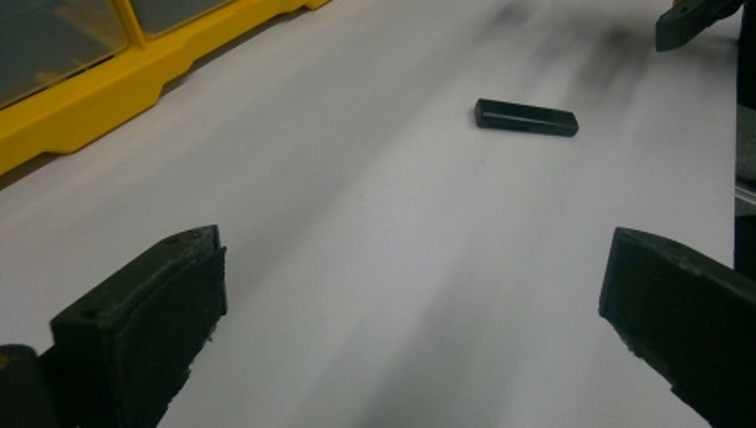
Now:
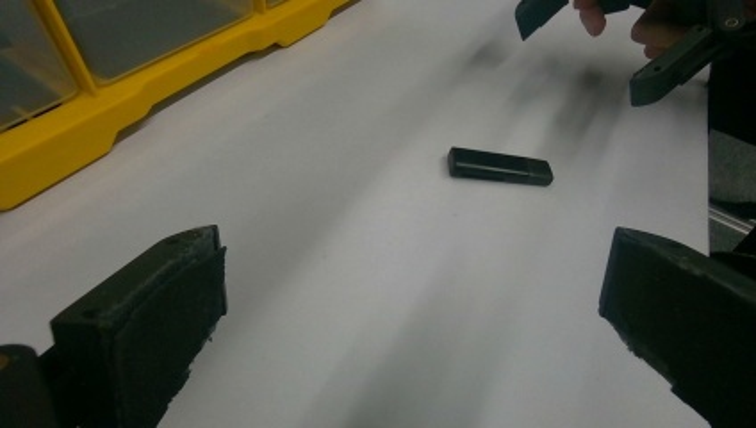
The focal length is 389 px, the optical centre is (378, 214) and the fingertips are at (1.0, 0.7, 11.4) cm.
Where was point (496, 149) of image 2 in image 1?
[523, 101]
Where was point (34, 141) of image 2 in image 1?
[90, 90]
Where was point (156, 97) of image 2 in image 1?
[197, 52]
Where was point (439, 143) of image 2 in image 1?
[465, 96]
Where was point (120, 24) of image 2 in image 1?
out of view
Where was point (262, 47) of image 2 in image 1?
[292, 9]
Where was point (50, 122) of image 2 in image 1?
[104, 72]
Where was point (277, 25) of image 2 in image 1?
out of view
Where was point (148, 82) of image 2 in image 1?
[191, 37]
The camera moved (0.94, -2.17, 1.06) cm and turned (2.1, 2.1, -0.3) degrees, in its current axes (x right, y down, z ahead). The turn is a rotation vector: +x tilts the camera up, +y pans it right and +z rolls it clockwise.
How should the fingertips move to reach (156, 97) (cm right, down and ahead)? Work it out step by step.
Same point in image 1: (197, 52)
Lens distortion: small
Corrected for the turn = (197, 52) rotated by (-2.1, -2.1, 0.3) degrees = (183, 65)
Shift in y = 65 − 97 = -32 px
Pixels from centre = 65 − 214 = -149 px
Depth = (focal length × move down − pixels from centre × move ahead) / shift = (389 × (-2.17) − (-149) × 1.06) / (-32) = (-844.13 − (-157.94)) / (-32) = -686.19 / (-32) = 21.4 cm
Right of the camera ≈ -12.4 cm
Down from the camera ≈ -6.5 cm
From the fingertips = (right, down, depth) − fingertips = (-12.4, -6.5, 21.4) − (1.0, 0.7, 11.4) = (-13.4, -7.2, 10.0) cm
Between the fingers? no
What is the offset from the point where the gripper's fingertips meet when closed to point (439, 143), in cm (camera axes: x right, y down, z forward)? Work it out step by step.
Same point in image 1: (465, 96)
Lens distortion: small
Corrected for the turn = (465, 96) rotated by (-2.1, -2.1, 0.3) degrees = (450, 113)
Shift in y = 113 − 143 = -30 px
Pixels from centre = 113 − 214 = -101 px
Depth = (focal length × move down − pixels from centre × move ahead) / shift = (389 × (-2.17) − (-101) × 1.06) / (-30) = (-844.13 − (-107.06)) / (-30) = -737.07 / (-30) = 24.6 cm
Right of the camera = (x − centre x) × depth / focal length = (439 − 378) × 24.6 / 389 = 3.9 cm
Down from the camera = (y − centre y) × depth / focal length = (143 − 214) × 24.6 / 389 = -4.5 cm
From the fingertips = (right, down, depth) − fingertips = (3.9, -4.5, 24.6) − (1.0, 0.7, 11.4) = (2.9, -5.2, 13.2) cm
Between the fingers? no
